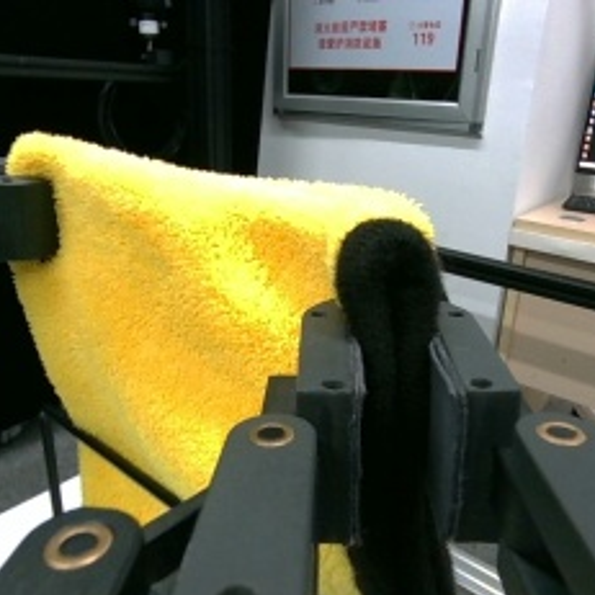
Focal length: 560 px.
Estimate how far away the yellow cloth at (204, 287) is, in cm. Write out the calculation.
Physical size ≈ 9.2 cm
Edge pixels: (171, 489), (223, 176)
Size in the image = √((223 - 171)² + (489 - 176)²) = 317 px
Depth = focal length × physical size / size in the image = 560 × 9.2 / 317 = 16.3 cm
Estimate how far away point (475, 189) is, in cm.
131.8
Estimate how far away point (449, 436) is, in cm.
7.9
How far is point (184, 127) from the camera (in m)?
1.450
